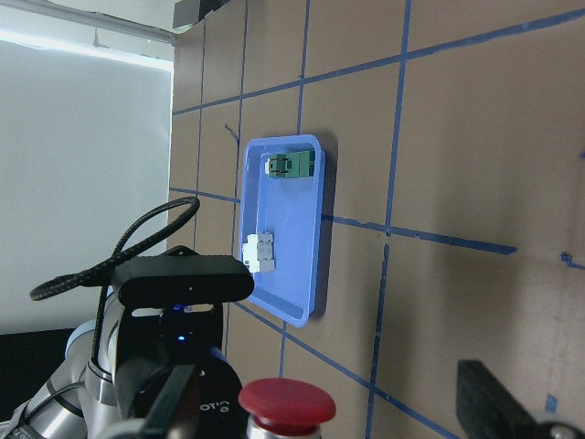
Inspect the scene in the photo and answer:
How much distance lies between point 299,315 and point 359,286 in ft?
0.506

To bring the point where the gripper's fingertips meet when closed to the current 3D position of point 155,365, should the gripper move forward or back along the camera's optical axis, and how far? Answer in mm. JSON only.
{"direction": "forward", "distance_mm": 94}

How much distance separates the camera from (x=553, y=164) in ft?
1.395

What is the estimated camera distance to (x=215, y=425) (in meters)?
0.234

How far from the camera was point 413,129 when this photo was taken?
1.870 feet

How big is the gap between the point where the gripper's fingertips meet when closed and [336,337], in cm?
55.5

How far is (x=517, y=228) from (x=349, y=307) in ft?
0.965

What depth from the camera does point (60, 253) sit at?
1935mm

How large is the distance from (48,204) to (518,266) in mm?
1953

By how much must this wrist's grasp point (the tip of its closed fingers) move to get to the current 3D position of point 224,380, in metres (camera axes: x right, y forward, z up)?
(-0.056, 0.106, -0.043)

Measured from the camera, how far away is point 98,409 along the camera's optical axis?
0.368m

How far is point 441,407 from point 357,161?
359mm

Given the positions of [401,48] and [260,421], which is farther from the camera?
[401,48]

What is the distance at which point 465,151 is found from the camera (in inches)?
19.91

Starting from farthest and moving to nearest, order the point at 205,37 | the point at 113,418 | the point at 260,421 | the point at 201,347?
the point at 205,37, the point at 113,418, the point at 201,347, the point at 260,421

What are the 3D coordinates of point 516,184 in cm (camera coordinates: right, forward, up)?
(23.8, 45.5, 3.8)

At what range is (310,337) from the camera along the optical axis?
754 millimetres

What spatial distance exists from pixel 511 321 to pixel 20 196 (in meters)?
1.974

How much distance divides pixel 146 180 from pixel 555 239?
1938 mm

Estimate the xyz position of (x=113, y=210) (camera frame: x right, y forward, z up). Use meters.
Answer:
(-0.859, 2.023, 0.042)

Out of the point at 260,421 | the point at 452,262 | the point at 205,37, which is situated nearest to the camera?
the point at 260,421

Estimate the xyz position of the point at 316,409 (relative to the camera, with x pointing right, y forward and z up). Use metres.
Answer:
(0.008, 0.159, -0.071)

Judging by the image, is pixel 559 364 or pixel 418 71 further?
pixel 418 71

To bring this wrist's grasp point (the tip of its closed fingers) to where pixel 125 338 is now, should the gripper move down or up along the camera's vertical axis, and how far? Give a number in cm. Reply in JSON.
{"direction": "down", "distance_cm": 2.4}

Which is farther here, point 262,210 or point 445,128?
point 262,210

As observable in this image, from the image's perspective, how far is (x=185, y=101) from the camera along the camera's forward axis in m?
1.260

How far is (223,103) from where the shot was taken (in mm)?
1048
